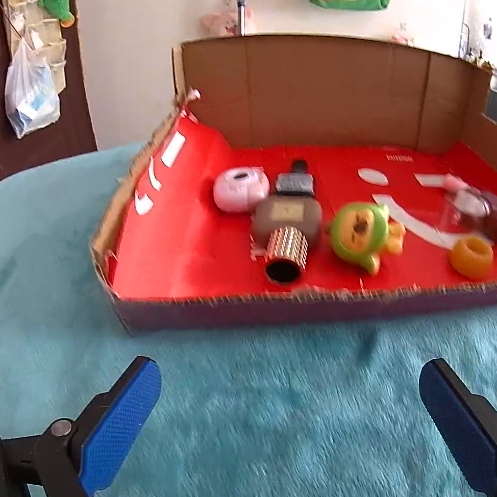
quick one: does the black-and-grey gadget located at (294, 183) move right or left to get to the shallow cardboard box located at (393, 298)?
right
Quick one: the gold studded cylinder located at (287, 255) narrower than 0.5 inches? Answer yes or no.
No
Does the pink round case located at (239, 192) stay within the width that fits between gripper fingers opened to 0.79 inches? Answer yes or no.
No
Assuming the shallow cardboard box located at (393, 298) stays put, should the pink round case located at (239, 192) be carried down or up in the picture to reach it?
down
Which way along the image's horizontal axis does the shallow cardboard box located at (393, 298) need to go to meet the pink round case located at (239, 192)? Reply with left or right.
left
